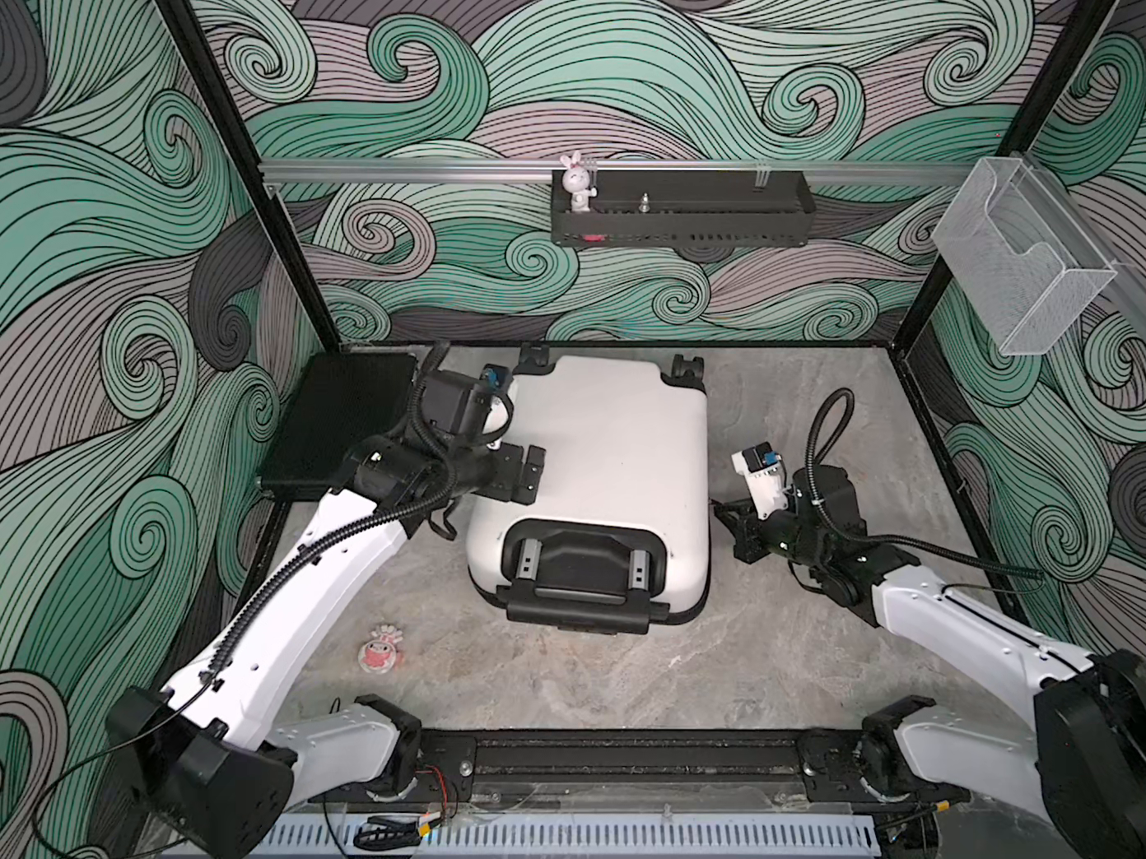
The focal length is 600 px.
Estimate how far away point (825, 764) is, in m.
0.743
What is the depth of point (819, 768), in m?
0.736
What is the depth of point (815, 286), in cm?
117.9
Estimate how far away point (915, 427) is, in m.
1.094
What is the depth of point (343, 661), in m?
0.839
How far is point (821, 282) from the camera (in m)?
1.177
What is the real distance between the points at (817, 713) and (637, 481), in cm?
39.2
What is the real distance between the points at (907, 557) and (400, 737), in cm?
57.1
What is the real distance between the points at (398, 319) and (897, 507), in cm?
100.0
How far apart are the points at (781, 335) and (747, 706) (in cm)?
73.8
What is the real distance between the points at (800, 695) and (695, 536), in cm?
28.4
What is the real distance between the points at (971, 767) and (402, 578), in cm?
73.7
